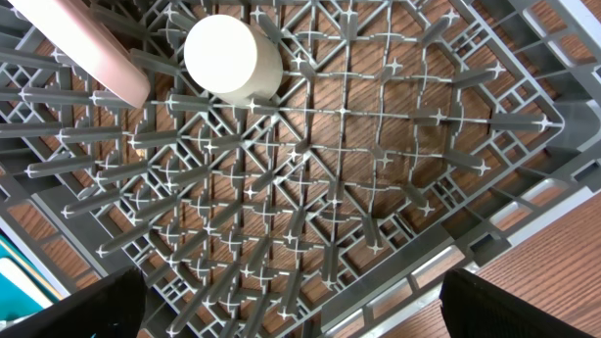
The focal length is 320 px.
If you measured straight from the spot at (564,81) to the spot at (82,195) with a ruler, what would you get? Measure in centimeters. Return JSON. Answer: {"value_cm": 51.1}
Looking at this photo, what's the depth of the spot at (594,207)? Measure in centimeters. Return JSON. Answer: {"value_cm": 32.6}
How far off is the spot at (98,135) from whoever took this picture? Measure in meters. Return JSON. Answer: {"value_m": 0.337}
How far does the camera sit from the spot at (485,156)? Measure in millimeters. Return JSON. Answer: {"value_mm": 323}
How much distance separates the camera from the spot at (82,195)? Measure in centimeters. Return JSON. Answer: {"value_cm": 37.7}
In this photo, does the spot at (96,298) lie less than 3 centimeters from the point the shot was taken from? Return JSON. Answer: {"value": false}
